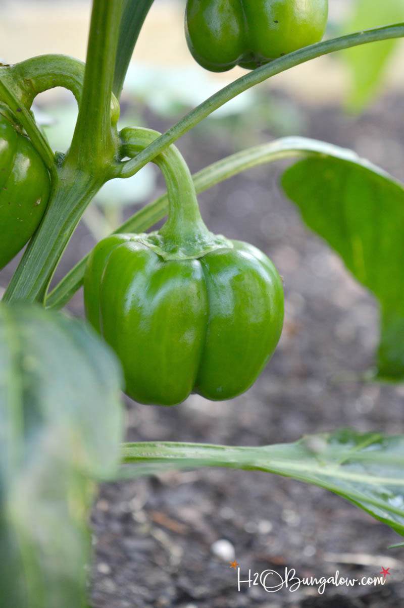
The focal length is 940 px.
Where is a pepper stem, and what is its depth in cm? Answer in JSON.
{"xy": [178, 194], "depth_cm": 34.3}
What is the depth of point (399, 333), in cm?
48.3
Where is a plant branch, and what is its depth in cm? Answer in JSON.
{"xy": [199, 186], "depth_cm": 38.7}
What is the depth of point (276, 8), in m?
0.332
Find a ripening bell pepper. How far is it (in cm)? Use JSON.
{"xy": [184, 302], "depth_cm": 33.1}
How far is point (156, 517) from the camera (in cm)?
52.9
